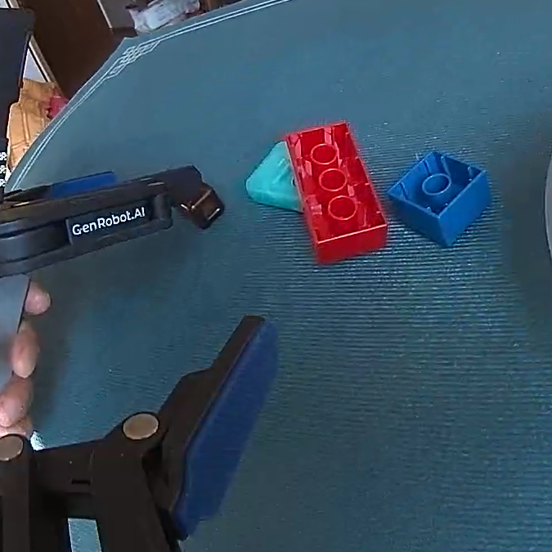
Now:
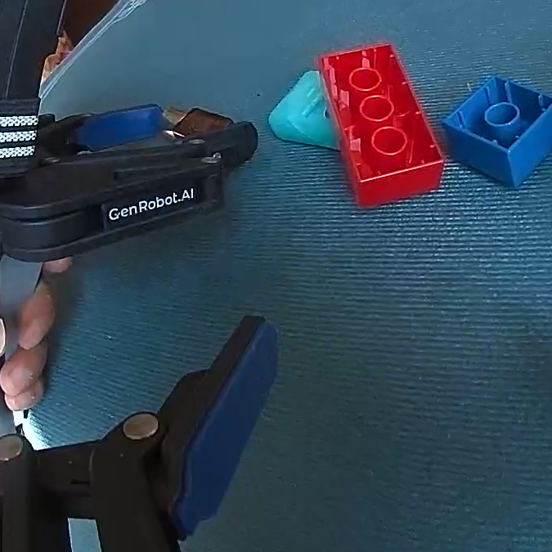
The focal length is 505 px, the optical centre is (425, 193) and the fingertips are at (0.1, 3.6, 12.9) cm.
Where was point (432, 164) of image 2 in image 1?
[378, 227]
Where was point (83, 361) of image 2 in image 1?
[70, 399]
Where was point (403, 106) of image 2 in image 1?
[355, 178]
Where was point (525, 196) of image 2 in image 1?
[457, 253]
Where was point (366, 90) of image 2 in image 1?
[325, 164]
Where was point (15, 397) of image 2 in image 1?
[8, 428]
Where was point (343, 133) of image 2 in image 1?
[306, 200]
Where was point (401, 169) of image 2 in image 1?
[353, 231]
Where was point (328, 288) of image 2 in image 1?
[292, 329]
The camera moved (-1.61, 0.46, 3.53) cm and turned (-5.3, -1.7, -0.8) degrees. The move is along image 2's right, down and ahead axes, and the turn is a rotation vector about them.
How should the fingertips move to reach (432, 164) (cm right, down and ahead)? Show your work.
In image 1: (378, 227)
Lens distortion: small
Corrected for the turn = (378, 227) rotated by (5.3, 1.7, 0.8) degrees = (393, 180)
Disparity in x = 393 - 432 = -39 px
Pixels from centre = 393 - 425 = -32 px
Depth = (focal length · move right - pixels from centre · move ahead) / disparity = (505 · (-1.61) - (-32) · 3.53) / (-39) = (-813.05 - (-112.96)) / (-39) = -700.09 / (-39) = 18.0 cm
Right of the camera = (x - centre x) · depth / focal length = (432 - 425) · 18.0 / 505 = 0.2 cm
Down from the camera = (y - centre y) · depth / focal length = (164 - 193) · 18.0 / 505 = -1.0 cm
From the fingertips = (right, down, depth) - fingertips = (0.2, -1.0, 18.0) - (0.1, 3.6, 12.9) = (0.1, -4.6, 5.1) cm
Would closing now pinch that exact spot? no
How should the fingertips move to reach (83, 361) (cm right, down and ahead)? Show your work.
In image 1: (70, 399)
Lens distortion: too large to triangulate
Estimated depth ≈ 17.3 cm
Right of the camera ≈ -14.8 cm
Down from the camera ≈ 7.3 cm
From the fingertips = (right, down, depth) - fingertips = (-14.8, 7.3, 17.3) - (0.1, 3.6, 12.9) = (-14.9, 3.7, 4.4) cm
Would closing now pinch that exact spot? no
